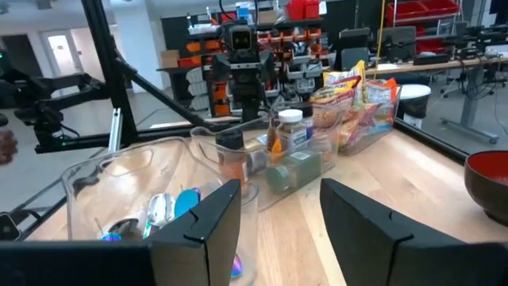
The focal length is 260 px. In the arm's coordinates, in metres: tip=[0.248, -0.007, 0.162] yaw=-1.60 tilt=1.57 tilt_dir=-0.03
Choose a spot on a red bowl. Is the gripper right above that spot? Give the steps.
Red bowl: pixel (482, 189)
Where the gripper would land: below the image
Gap right in the image ≈ 0.245 m
Gap up in the image ≈ 0.167 m
Image right, in the arm's axes = (cos(yaw), sin(yaw)) = (cos(-1.60), sin(-1.60)) = (-0.029, -1.000)
Image up, in the arm's axes = (-sin(yaw), cos(yaw)) = (1.000, -0.029)
Move = gap right × image right + gap up × image up = 0.245 × (-0.029, -1.000) + 0.167 × (1.000, -0.029) = (0.160, -0.250) m
New position = tip + move = (0.248, -0.007) + (0.160, -0.250) = (0.408, -0.257) m
Distance to move = √(0.160² + (-0.250)²) = 0.297 m
Lined up (within 0.02 m)? 0.297 ≥ 0.02, so no
